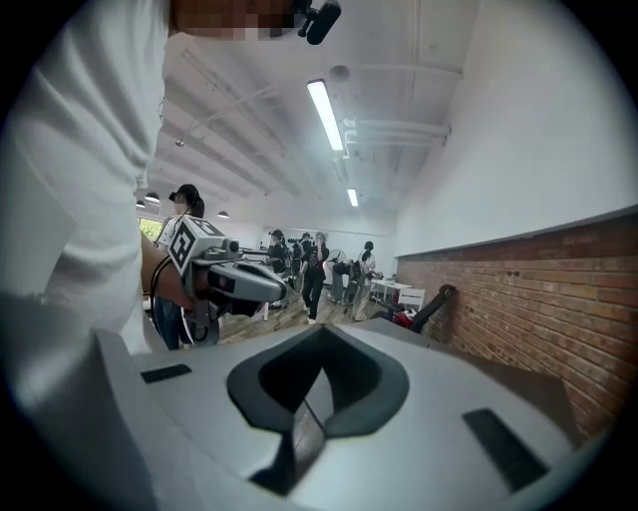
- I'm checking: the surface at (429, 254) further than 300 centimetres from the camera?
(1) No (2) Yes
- 1
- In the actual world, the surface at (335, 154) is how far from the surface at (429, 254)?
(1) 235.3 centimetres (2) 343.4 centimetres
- 1
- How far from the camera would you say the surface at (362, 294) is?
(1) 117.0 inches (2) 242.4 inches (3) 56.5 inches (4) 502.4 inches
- 1
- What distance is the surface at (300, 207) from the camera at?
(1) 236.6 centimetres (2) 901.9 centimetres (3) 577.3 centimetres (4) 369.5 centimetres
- 3
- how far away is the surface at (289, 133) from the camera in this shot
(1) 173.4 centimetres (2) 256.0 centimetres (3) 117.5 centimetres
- 2
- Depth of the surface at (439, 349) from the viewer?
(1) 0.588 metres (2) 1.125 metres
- 1
